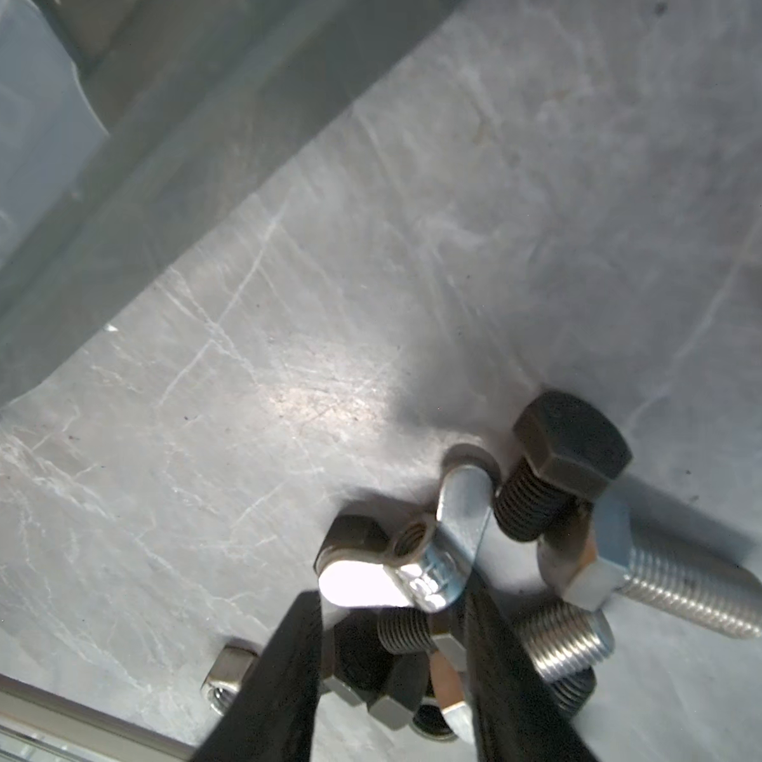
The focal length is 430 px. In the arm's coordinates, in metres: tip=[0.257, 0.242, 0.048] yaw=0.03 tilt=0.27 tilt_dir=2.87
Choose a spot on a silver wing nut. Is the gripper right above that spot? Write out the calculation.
Silver wing nut: pixel (392, 573)
Spot straight below the gripper: (408, 549)
Error right in the picture ≈ -0.003 m
Error up in the picture ≈ -0.008 m
Picture right, in the arm's axes = (cos(yaw), sin(yaw)) = (cos(0.03), sin(0.03)) = (1.000, 0.030)
Picture up, in the arm's axes = (-sin(yaw), cos(yaw)) = (-0.030, 1.000)
Move = error right × picture right + error up × picture up = -0.003 × (1.000, 0.030) + (-0.008) × (-0.030, 1.000) = (-0.003, -0.008) m
Goal = tip + move = (0.257, 0.242) + (-0.003, -0.008) = (0.254, 0.234) m
Distance to move = √((-0.003)² + (-0.008)²) = 0.009 m
Lined up (within 0.02 m)? 0.009 < 0.02, so yes
